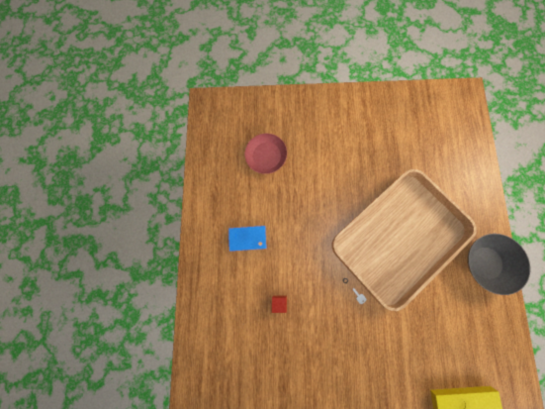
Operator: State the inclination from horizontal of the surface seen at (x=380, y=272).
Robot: Approx. 0 deg.
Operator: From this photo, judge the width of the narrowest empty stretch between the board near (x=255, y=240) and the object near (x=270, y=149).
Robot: Approx. 143 mm.
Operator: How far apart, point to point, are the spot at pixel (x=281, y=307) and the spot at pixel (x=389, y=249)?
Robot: Approx. 319 mm.
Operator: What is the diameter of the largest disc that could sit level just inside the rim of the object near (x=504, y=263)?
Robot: Approx. 141 mm.
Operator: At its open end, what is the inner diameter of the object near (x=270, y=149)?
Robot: Approx. 118 mm.
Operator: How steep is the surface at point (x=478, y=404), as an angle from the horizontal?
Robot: Approx. 0 deg.
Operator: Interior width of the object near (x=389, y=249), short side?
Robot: Approx. 217 mm.
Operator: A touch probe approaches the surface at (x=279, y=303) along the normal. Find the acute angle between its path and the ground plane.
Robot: Approx. 89 deg.
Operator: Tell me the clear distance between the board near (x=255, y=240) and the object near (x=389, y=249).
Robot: Approx. 176 mm.
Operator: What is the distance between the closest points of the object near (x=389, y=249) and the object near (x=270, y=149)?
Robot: Approx. 237 mm.
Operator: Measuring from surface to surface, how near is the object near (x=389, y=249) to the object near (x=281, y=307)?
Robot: Approx. 166 mm.
